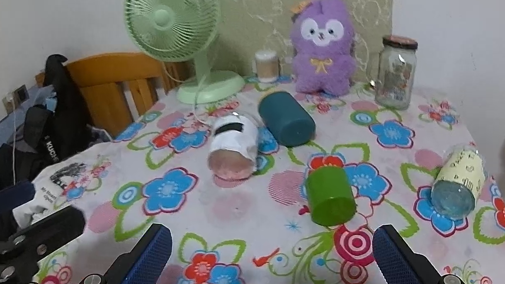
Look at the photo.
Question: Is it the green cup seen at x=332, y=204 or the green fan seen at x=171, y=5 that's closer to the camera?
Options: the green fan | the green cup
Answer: the green cup

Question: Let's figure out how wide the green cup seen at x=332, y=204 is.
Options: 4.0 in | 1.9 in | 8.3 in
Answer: 1.9 in

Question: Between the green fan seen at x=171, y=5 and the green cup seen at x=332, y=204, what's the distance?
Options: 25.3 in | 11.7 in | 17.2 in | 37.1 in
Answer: 17.2 in

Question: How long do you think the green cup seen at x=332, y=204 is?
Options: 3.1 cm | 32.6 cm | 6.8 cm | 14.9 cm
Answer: 6.8 cm

